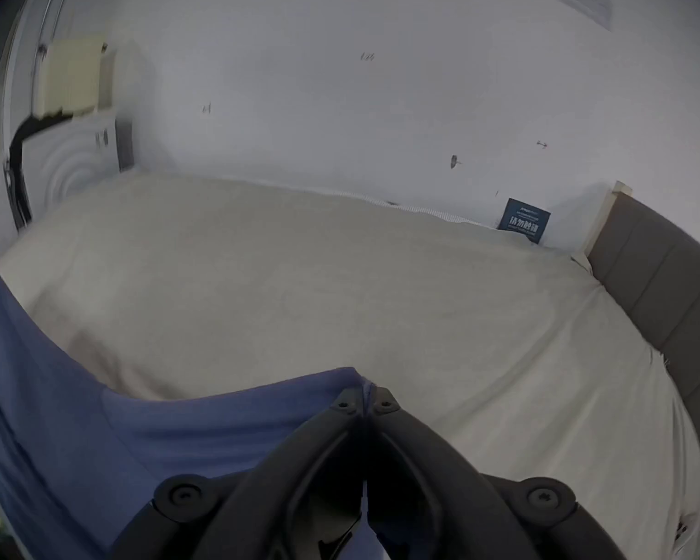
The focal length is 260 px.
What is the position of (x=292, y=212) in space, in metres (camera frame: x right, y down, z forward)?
(-0.146, -0.170, 0.636)

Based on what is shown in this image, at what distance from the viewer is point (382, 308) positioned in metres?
0.386

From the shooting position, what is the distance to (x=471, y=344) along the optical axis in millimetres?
339

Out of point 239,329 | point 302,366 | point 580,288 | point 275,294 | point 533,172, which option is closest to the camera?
point 302,366

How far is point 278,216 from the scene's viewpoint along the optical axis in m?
0.608

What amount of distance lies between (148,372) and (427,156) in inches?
33.89

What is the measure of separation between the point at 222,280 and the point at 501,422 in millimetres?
443

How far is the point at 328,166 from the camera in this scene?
2.778 feet

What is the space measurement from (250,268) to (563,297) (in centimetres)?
66.0

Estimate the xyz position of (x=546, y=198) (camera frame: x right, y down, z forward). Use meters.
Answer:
(0.662, -0.281, 0.689)

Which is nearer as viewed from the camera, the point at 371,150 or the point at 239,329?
the point at 239,329

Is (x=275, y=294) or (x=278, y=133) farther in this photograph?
(x=278, y=133)

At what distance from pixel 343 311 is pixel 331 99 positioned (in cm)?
72.1

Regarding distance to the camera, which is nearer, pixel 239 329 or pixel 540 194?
pixel 239 329

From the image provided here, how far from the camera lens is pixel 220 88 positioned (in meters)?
0.757

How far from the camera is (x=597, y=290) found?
19.87 inches

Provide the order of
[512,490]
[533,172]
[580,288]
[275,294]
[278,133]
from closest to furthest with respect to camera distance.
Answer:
[512,490] < [275,294] < [580,288] < [533,172] < [278,133]

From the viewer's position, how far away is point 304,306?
371mm

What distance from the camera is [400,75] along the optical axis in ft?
2.041

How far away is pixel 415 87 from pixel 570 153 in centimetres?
55.4

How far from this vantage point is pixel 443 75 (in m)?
0.588

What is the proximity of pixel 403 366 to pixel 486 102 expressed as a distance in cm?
78.7

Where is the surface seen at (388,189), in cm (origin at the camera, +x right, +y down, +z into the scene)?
(12.7, -30.6, 83.7)
